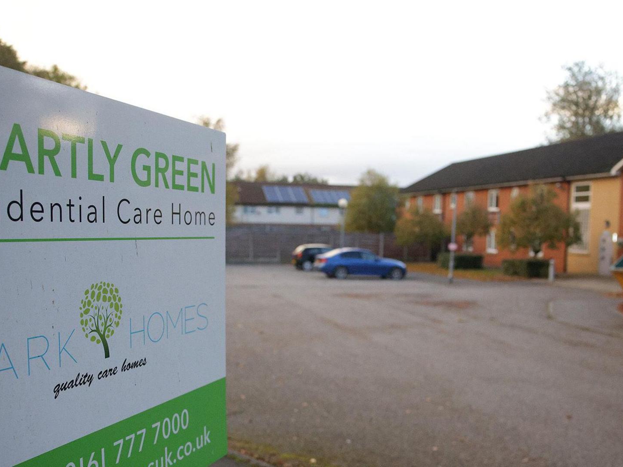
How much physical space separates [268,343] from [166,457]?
752 centimetres

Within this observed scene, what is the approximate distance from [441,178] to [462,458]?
4002 cm

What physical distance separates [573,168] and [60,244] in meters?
31.9

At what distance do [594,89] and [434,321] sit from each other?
3613 centimetres

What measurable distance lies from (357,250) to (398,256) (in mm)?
14802

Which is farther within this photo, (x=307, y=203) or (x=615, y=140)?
(x=307, y=203)

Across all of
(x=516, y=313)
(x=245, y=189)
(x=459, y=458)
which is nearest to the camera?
(x=459, y=458)

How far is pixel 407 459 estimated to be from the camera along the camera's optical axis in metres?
4.87

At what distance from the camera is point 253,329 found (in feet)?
36.1

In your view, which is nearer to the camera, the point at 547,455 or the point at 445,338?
the point at 547,455

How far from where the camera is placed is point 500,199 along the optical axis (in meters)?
34.3

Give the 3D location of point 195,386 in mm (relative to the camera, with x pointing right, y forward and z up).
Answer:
(-571, 2403, -751)

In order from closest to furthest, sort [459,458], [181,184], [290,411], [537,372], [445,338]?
[181,184] < [459,458] < [290,411] < [537,372] < [445,338]

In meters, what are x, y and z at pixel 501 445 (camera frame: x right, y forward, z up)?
(1.97, 5.28, -2.21)

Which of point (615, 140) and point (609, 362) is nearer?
point (609, 362)

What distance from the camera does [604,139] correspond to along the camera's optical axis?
98.4 feet

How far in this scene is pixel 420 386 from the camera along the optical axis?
23.7ft

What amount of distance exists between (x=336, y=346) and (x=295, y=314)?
357 centimetres

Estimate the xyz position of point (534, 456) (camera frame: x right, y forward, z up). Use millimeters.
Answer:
(2191, 5040, -2205)

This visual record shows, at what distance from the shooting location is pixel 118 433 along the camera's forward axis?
6.62ft

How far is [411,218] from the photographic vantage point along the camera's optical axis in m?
33.1

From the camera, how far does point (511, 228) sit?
25915 millimetres

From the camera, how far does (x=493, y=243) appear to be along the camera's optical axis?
35.0 metres
